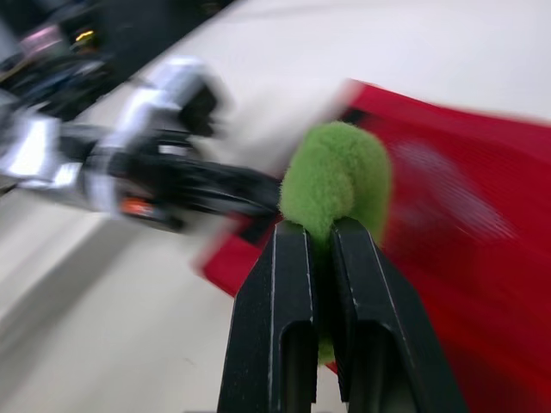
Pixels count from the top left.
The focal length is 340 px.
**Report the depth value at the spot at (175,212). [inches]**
~8.8 inches

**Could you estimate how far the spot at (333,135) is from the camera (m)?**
~0.094 metres

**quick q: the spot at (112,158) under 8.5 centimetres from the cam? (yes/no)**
no

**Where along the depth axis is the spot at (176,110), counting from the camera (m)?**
~0.238 metres

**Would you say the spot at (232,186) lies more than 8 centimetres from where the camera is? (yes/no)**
yes

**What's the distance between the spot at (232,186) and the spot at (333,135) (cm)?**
~11.9 centimetres

